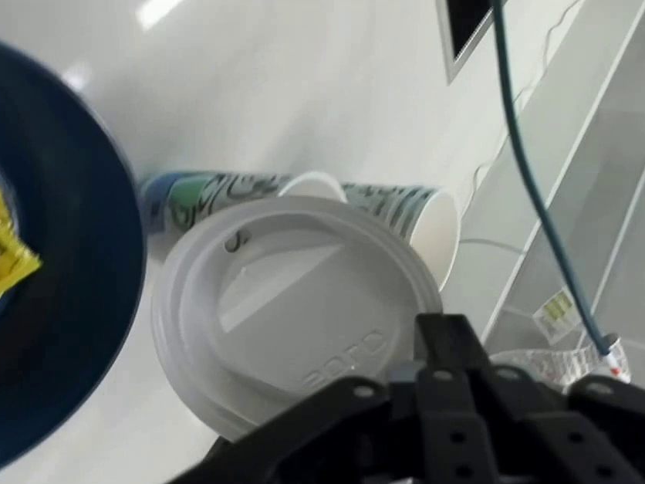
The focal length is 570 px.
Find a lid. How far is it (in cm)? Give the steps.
Pixel: (308, 308)
Edges: (157, 355), (411, 246)
Apparent span = √((411 - 157)² + (355 - 246)²) = 276 px
Actual span ≈ 8.6 cm
Distance = focal length · actual span / apparent span = 570 · 8.6 / 276 = 17.8 cm
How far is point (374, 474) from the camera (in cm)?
12.3
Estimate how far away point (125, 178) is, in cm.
25.8
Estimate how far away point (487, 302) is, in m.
0.695
